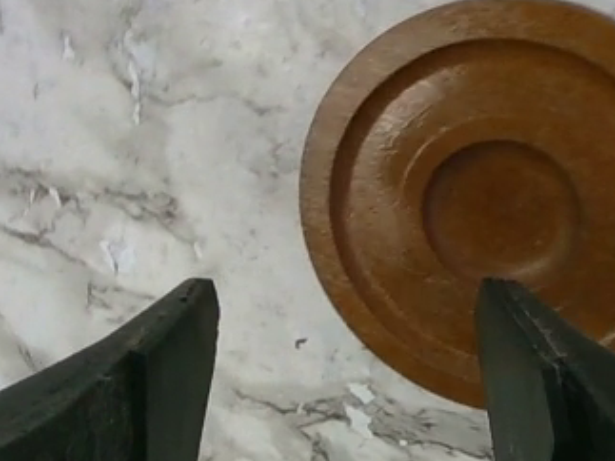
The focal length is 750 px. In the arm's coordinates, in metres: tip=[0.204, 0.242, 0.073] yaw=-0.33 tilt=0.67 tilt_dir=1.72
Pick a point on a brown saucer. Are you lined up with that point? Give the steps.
Brown saucer: at (511, 138)
Spot straight below the gripper: (420, 212)
Offset right in the picture ~ 0.023 m
Offset up in the picture ~ 0.022 m
Picture right, in the arm's axes = (cos(yaw), sin(yaw)) = (cos(-0.33), sin(-0.33)) = (0.946, -0.324)
Picture up, in the arm's axes = (-sin(yaw), cos(yaw)) = (0.324, 0.946)
Move = offset right * picture right + offset up * picture up = 0.023 * (0.946, -0.324) + 0.022 * (0.324, 0.946) = (0.029, 0.013) m
Goal = tip + move = (0.204, 0.242) + (0.029, 0.013) = (0.233, 0.255) m
Distance to move = sqrt(0.029**2 + 0.013**2) = 0.032 m
Lined up (within 0.02 m)? 0.032 >= 0.02, so no
